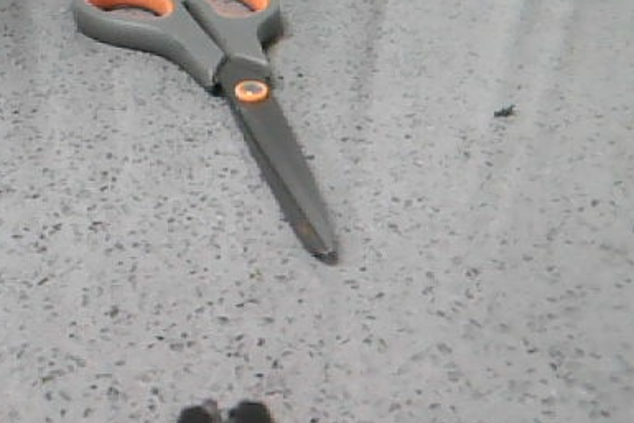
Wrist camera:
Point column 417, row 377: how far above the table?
about 0 millimeters
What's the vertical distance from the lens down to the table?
about 134 millimeters
